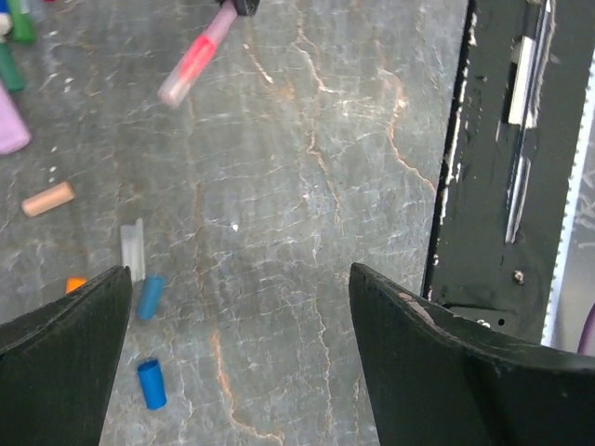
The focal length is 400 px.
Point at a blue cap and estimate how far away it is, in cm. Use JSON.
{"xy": [149, 371], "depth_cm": 28.4}
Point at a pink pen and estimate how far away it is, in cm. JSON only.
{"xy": [4, 129], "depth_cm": 24.8}
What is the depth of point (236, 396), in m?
0.309
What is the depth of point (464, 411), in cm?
7.1
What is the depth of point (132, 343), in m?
0.292
